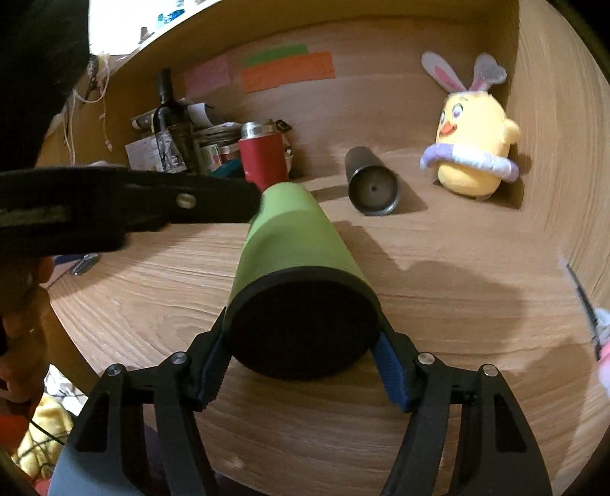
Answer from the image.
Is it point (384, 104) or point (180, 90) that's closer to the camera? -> point (384, 104)
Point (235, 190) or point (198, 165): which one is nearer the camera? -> point (235, 190)
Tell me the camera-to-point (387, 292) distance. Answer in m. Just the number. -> 0.160
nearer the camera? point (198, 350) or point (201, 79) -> point (198, 350)
